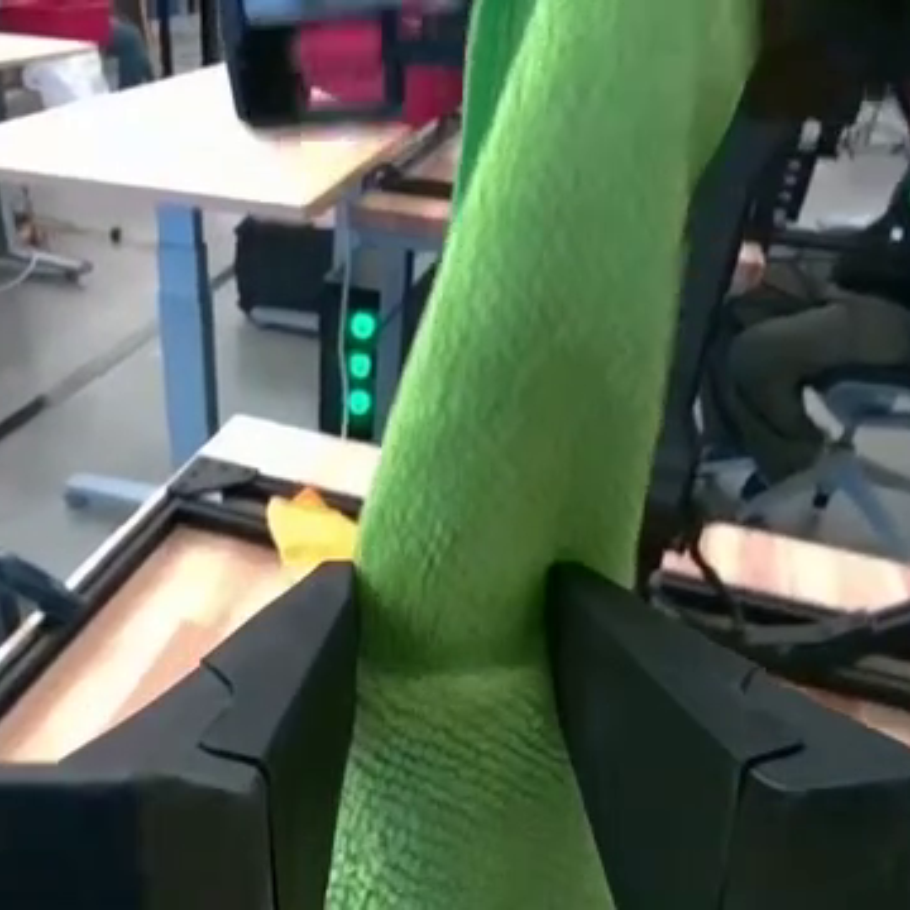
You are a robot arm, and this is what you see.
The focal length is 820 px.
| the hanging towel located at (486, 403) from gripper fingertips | 0.03 m |
